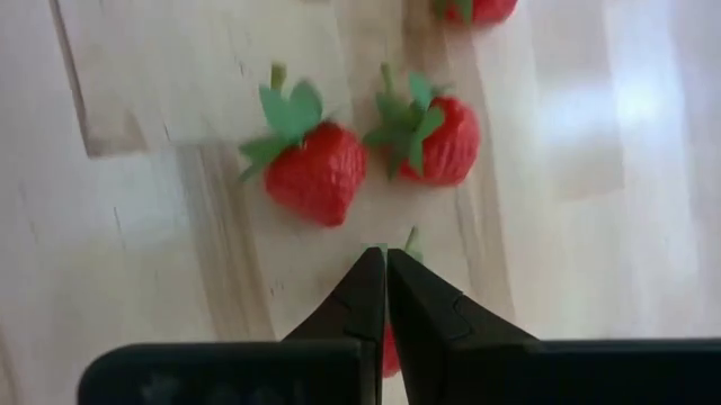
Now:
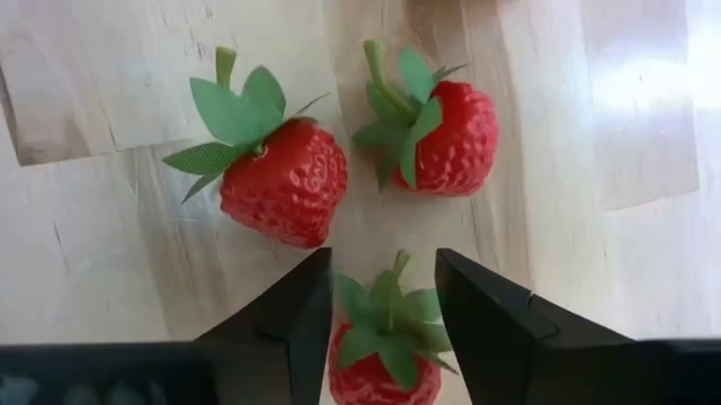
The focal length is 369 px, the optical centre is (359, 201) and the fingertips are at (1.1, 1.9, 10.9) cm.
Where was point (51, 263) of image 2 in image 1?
[111, 243]
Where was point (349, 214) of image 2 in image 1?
[361, 202]
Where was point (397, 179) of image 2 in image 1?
[404, 170]
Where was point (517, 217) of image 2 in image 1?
[491, 206]
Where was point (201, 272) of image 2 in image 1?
[237, 251]
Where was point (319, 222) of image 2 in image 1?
[347, 202]
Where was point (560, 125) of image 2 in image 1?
[521, 134]
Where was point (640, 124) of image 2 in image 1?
[580, 137]
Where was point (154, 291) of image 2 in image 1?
[197, 268]
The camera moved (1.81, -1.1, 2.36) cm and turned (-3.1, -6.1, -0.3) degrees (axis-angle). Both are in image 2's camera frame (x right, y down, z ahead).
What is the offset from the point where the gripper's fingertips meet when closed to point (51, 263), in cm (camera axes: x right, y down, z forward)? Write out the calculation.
Same point in image 1: (111, 243)
Lens distortion: small
Without the rotation = (111, 243) rotated by (3.1, 6.1, 0.3) degrees = (165, 220)
Shift in x = 165 - 51 = 114 px
Pixels from centre = 165 - 359 = -194 px
Depth = (focal length * move right - pixels from centre * move ahead) / shift = (369 * 1.81 - (-194) * 2.36) / 114 = (667.89 - (-457.84)) / 114 = 1125.73 / 114 = 9.9 cm
Right of the camera = (x - centre x) * depth / focal length = (51 - 359) * 9.9 / 369 = -8.3 cm
Down from the camera = (y - centre y) * depth / focal length = (263 - 201) * 9.9 / 369 = 1.7 cm
Offset = (right, down, depth) - fingertips = (-8.3, 1.7, 9.9) - (1.1, 1.9, 10.9) = (-9.4, -0.2, -1.0) cm
Would closing now pinch that exact spot? no
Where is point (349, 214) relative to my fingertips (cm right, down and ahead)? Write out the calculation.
Same point in image 1: (361, 202)
Lens distortion: small
Without the rotation = (361, 202) rotated by (3.1, 6.1, 0.3) degrees = (401, 182)
Shift in x = 401 - 349 = 52 px
Pixels from centre = 401 - 359 = 42 px
Depth = (focal length * move right - pixels from centre * move ahead) / shift = (369 * 1.81 - 42 * 2.36) / 52 = (667.89 - 99.12) / 52 = 568.77 / 52 = 10.9 cm
Right of the camera = (x - centre x) * depth / focal length = (349 - 359) * 10.9 / 369 = -0.3 cm
Down from the camera = (y - centre y) * depth / focal length = (214 - 201) * 10.9 / 369 = 0.4 cm
Offset = (right, down, depth) - fingertips = (-0.3, 0.4, 10.9) - (1.1, 1.9, 10.9) = (-1.4, -1.5, 0.0) cm
Would closing now pinch that exact spot? maybe
